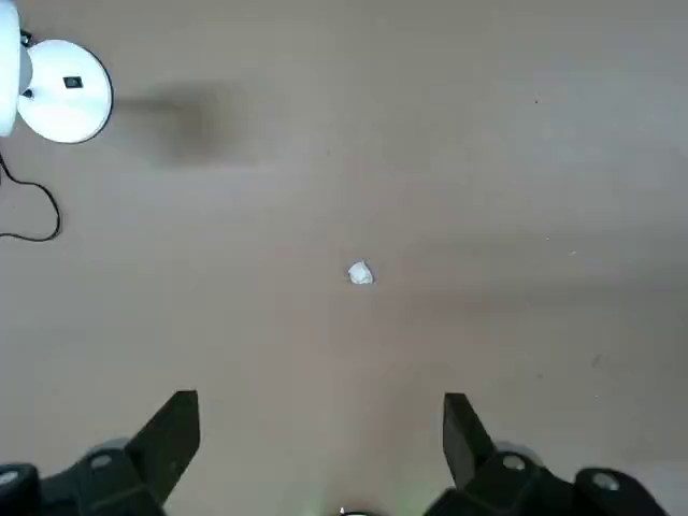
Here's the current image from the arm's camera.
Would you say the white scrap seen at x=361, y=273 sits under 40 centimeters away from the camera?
Nope

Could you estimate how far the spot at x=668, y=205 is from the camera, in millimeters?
591 millimeters

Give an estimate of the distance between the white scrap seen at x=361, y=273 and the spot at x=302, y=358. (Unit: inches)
6.5 inches

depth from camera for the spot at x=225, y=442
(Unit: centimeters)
68.3 centimeters

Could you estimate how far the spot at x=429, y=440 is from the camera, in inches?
26.3 inches

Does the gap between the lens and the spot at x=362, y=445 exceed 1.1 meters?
Nope

